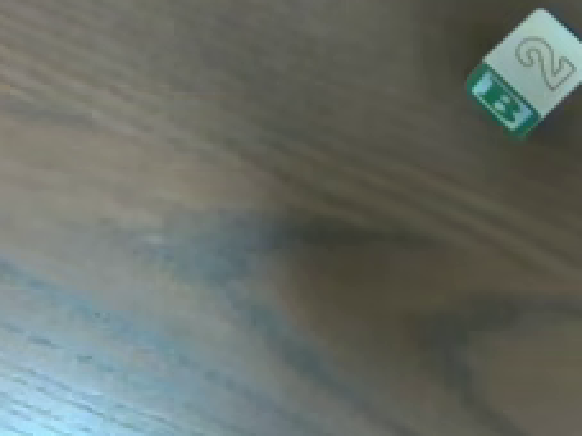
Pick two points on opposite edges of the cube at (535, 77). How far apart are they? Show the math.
True size ≈ 2.8 cm
Opposite edges: (502, 44), (558, 100)
Size in the image = sqrt((558 - 502)^2 + (100 - 44)^2) = 79 px
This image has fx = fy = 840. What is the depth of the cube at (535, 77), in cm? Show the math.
Depth = focal length * true size / size in the image = 840 * 2.8 / 79 = 29.8 cm
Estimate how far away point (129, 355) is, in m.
0.316
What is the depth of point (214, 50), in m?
0.335
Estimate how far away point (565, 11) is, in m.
0.330
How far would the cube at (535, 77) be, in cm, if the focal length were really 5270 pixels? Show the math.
Depth = focal length * true size / size in the image = 5270 * 2.8 / 79 = 186.8 cm
